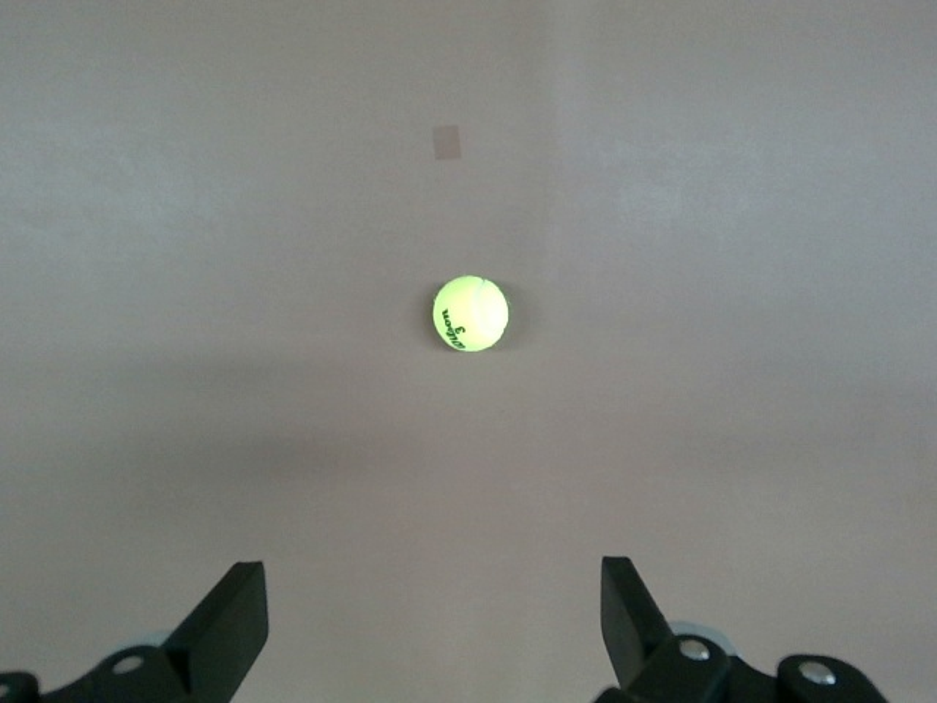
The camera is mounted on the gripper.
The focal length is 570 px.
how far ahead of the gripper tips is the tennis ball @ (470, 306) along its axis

352 mm.

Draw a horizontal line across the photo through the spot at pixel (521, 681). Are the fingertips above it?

Yes.

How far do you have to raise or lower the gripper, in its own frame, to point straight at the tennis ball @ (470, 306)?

77 mm up.

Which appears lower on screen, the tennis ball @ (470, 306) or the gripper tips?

The gripper tips.

